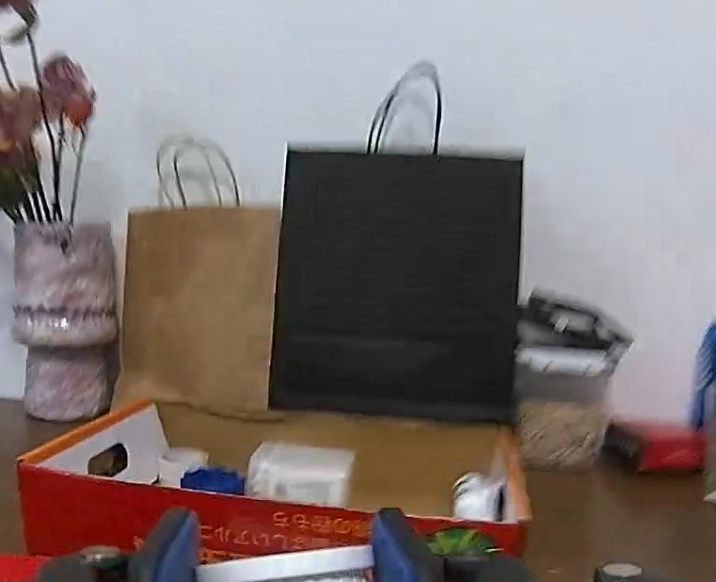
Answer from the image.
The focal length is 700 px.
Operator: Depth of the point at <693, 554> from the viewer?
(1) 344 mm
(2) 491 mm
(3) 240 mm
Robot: (2)
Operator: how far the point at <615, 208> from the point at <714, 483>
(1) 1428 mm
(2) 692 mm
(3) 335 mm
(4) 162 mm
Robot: (3)
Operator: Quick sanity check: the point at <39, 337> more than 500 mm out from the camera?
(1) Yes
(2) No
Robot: (1)
